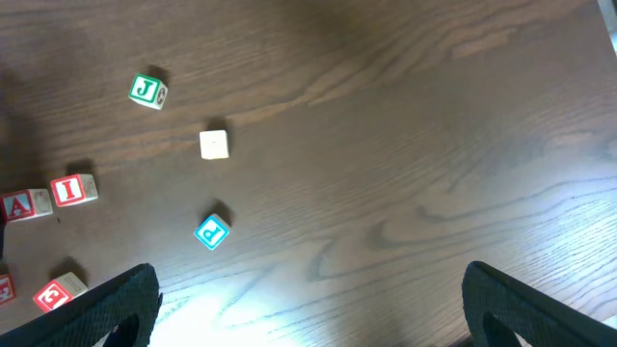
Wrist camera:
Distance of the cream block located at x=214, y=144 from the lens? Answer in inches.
14.6 in
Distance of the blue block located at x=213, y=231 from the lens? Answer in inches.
14.4 in
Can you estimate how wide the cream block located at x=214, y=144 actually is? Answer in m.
0.033 m
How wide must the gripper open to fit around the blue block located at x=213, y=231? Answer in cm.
3.4 cm
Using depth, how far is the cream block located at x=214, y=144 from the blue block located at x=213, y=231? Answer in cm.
10.3 cm
